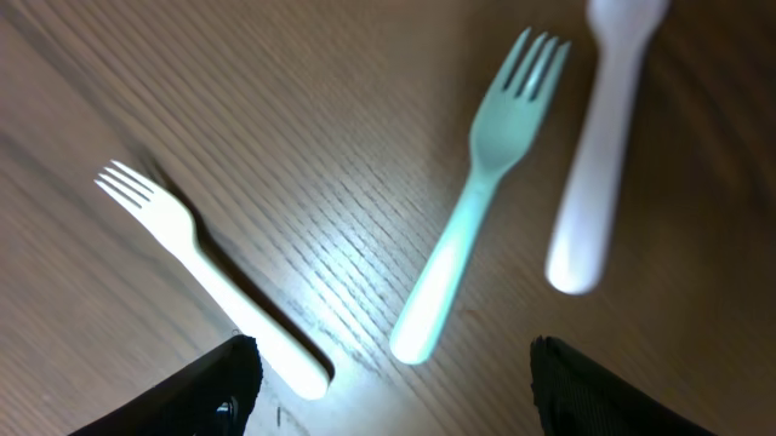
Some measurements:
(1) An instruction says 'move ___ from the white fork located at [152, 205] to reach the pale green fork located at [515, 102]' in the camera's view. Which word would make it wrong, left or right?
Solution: left
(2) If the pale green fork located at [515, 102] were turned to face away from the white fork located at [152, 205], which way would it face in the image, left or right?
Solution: right
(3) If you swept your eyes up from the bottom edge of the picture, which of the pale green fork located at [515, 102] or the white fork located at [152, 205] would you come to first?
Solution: the white fork
